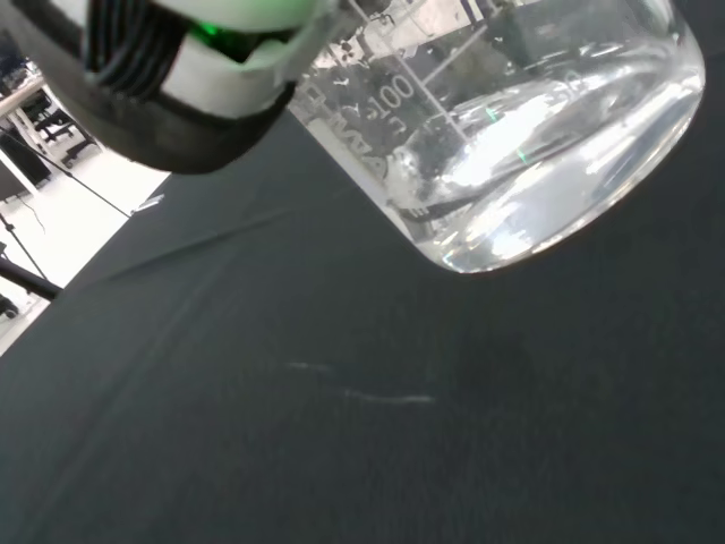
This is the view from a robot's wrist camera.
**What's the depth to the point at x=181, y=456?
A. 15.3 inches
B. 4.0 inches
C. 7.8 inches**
A.

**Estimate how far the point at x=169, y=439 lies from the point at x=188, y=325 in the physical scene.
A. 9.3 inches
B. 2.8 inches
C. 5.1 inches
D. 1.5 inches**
C.

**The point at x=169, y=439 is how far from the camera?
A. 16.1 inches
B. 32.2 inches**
A.

